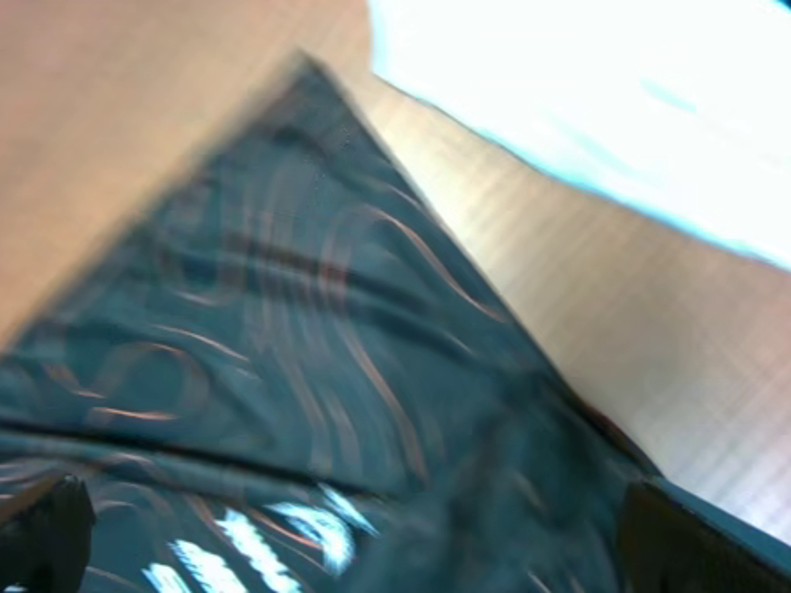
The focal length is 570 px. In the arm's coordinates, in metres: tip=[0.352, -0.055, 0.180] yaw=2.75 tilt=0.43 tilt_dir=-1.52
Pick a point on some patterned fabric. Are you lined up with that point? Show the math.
Patterned fabric: at (342, 453)
Going straight down, the gripper lands at: (430, 355)
Error right in the image: about -0.044 m
Error up in the image: about -0.052 m
Image right, in the arm's axes = (cos(yaw), sin(yaw)) = (cos(2.75), sin(2.75)) = (-0.924, 0.382)
Image up, in the arm's axes = (-sin(yaw), cos(yaw)) = (-0.382, -0.924)
Move = error right * image right + error up * image up = -0.044 * (-0.924, 0.382) + (-0.052) * (-0.382, -0.924) = (0.061, 0.031) m
Goal = tip + move = (0.352, -0.055) + (0.061, 0.031) = (0.413, -0.024) m
Length of the move = sqrt(0.061^2 + 0.031^2) = 0.068 m
Lined up (within 0.02 m)? 0.068 >= 0.02, so no
